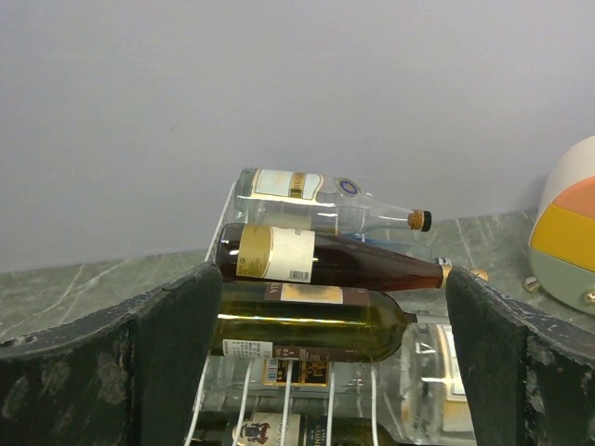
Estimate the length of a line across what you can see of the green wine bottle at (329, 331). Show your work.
Physical span ≈ 7.0 cm
Edge pixels: (328, 360), (332, 287)
Apparent span = √((332 - 328)² + (360 - 287)²) = 73 px
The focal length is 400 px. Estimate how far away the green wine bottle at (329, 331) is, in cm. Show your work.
Distance = focal length × physical span / apparent span = 400 × 7.0 / 73 = 38.4 cm
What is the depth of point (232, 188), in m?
0.535
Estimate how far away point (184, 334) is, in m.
0.114
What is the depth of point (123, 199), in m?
0.590
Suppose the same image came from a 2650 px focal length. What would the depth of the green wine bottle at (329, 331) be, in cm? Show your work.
Distance = focal length × physical span / apparent span = 2650 × 7.0 / 73 = 254.1 cm
